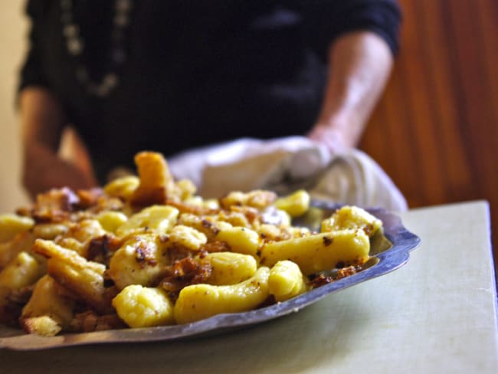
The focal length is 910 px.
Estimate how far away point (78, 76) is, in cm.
165.9
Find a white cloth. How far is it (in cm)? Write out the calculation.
Position in the image: (287, 171)
Edges: (168, 159), (398, 189)
Span in the image = sqrt((398 - 168)**2 + (189 - 159)**2) = 232 px
Actual span ~ 32.0 cm
Depth = focal length * actual span / span in the image = 910 * 32.0 / 232 = 125.5 cm
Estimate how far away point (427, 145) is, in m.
1.776
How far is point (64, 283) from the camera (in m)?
0.886
